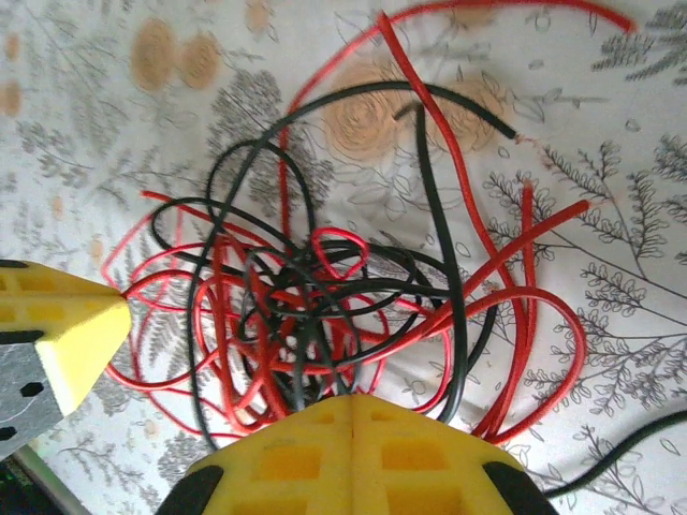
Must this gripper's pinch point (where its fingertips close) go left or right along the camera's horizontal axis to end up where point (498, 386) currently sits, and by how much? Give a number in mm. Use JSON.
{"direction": "right", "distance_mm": 54}

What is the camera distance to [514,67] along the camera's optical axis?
0.142m

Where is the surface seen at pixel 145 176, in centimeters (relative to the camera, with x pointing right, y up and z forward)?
(-11.9, 4.8, 24.7)

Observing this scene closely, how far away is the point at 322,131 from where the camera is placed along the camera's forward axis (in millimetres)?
183

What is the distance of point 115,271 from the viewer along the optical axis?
269mm

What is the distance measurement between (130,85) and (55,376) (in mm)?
189

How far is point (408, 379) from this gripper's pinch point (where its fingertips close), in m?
0.081

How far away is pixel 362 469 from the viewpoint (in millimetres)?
62

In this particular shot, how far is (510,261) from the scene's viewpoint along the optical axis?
147mm

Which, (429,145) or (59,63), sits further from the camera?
(59,63)

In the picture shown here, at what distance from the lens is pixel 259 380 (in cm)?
15.0

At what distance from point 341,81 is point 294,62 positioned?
0.091ft

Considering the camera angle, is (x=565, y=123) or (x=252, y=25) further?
(x=252, y=25)

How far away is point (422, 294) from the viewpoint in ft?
0.459

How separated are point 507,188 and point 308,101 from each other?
9.4 cm

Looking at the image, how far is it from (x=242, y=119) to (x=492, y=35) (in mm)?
119

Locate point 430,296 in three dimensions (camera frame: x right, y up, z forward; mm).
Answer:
(28, -13, 140)

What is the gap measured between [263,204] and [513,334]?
12.5 centimetres

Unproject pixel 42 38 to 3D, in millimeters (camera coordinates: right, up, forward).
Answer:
(-218, 157, 297)

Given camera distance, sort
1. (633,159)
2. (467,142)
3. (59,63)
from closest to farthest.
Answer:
1. (633,159)
2. (467,142)
3. (59,63)

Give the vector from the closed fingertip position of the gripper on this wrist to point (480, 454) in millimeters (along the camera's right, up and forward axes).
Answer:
(20, 5, -28)

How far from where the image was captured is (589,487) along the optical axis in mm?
138

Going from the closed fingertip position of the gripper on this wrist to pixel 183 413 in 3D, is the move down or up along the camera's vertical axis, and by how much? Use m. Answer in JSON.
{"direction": "down", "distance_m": 0.056}

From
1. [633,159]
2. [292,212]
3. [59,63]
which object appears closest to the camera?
[633,159]

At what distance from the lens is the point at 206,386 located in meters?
0.230

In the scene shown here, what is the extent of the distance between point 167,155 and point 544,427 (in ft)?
0.740
